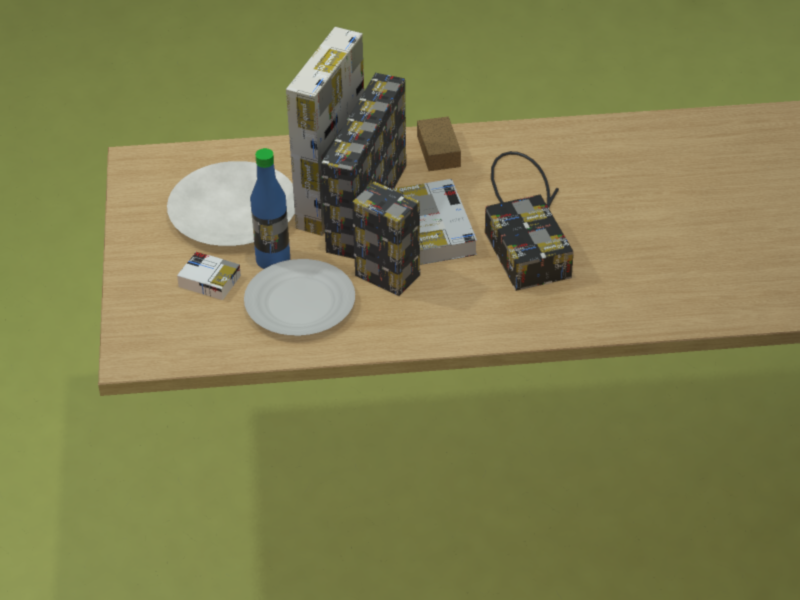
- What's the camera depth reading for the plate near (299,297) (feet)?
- 9.8 feet
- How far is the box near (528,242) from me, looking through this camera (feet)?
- 9.9 feet
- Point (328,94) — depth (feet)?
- 9.7 feet
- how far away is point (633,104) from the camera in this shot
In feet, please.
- 15.2 feet
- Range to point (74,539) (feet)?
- 11.8 feet
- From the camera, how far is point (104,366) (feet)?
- 9.5 feet
